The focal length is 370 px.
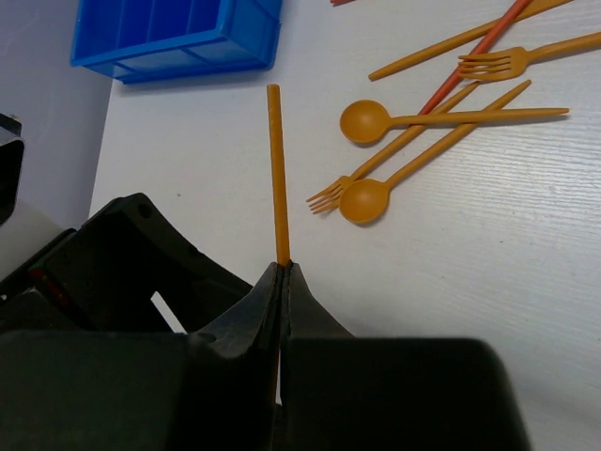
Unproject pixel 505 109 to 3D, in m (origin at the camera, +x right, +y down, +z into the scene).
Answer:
(0.157, -0.093, 0.278)

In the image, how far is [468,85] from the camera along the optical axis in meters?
0.295

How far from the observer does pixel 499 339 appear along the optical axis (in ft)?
0.888

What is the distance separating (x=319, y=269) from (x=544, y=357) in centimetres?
19.5

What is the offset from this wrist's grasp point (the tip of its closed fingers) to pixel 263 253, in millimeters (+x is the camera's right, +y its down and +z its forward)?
(-35, 8, 261)

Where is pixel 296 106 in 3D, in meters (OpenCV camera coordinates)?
(-0.005, -0.135, 0.398)

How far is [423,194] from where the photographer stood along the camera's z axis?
312mm

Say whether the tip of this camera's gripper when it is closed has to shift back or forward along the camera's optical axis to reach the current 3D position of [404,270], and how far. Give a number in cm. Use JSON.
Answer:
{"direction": "forward", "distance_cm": 16.7}

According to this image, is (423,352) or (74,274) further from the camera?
(74,274)

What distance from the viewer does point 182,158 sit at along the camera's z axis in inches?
20.06

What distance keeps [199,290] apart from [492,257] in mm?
217

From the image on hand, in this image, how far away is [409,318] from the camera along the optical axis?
311mm

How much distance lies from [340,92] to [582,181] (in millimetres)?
220

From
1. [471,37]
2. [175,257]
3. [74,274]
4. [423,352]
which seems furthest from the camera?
[471,37]

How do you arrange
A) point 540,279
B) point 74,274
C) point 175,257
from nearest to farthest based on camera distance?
1. point 74,274
2. point 175,257
3. point 540,279

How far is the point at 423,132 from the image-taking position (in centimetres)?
31.5

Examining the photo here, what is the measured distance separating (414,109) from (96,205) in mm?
570

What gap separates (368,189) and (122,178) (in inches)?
17.61

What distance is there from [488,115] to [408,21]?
12.3 cm

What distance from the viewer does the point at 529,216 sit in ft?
0.869

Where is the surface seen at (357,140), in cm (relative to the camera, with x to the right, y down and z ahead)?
(5.2, -8.3, 33.8)

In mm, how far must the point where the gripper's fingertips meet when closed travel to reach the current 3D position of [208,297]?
59

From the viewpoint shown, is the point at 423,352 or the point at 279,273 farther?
the point at 279,273

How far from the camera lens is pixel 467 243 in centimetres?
28.9

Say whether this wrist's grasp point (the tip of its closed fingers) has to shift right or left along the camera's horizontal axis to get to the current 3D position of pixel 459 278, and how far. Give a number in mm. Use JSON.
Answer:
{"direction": "right", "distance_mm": 132}

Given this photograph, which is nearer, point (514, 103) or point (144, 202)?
point (144, 202)

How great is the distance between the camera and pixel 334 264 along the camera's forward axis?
0.357 metres
